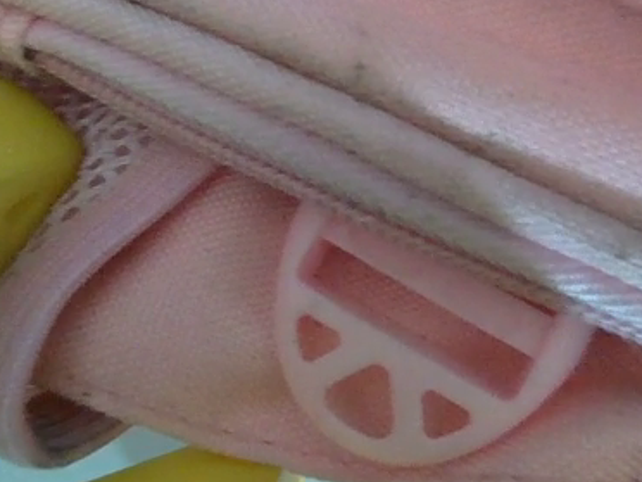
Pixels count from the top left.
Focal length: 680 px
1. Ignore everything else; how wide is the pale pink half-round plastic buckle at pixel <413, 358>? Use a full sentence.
The real-world width of the pale pink half-round plastic buckle at pixel <413, 358> is close to 2.6 centimetres.
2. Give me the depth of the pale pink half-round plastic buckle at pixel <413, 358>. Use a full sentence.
From the viewpoint of this photo, the pale pink half-round plastic buckle at pixel <413, 358> is 6.3 centimetres away.
